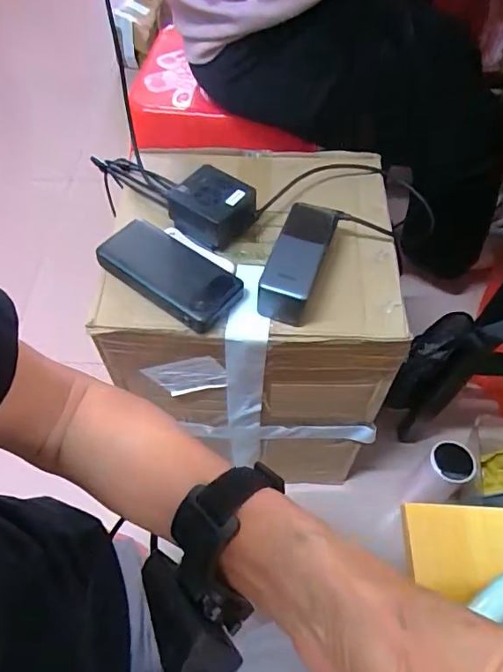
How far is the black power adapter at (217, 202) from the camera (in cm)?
57.8
